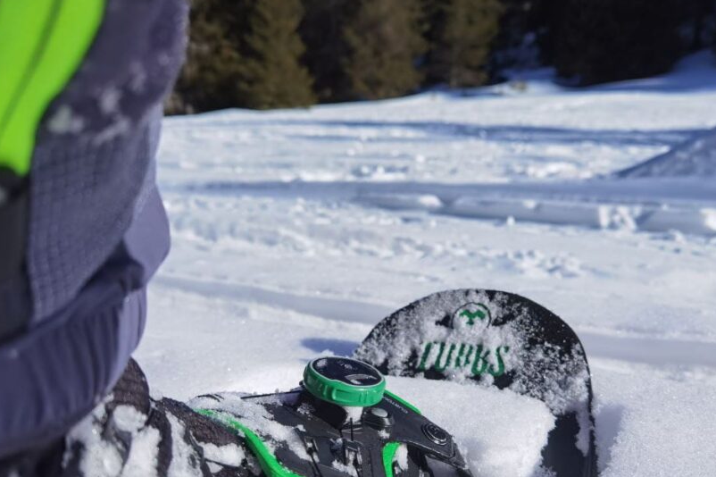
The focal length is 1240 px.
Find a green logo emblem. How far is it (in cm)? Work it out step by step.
Position in the image: (466, 346)
Endpoints: (419, 357), (509, 346)
Span in the image = √((509 - 419)² + (357 - 346)²) = 91 px
Physical span ≈ 7.3 cm
Distance from the camera = focal length · physical span / span in the image = 1240 · 7.3 / 91 = 99.5 cm
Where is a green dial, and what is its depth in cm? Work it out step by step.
Position in the image: (344, 381)
Endpoints: (304, 373), (383, 389)
Span in the image = √((383 - 304)² + (389 - 373)²) = 81 px
Physical span ≈ 5.0 cm
Distance from the camera = focal length · physical span / span in the image = 1240 · 5.0 / 81 = 76.5 cm
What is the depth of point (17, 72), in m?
0.494
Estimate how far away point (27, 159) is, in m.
0.504
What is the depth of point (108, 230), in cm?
54.3
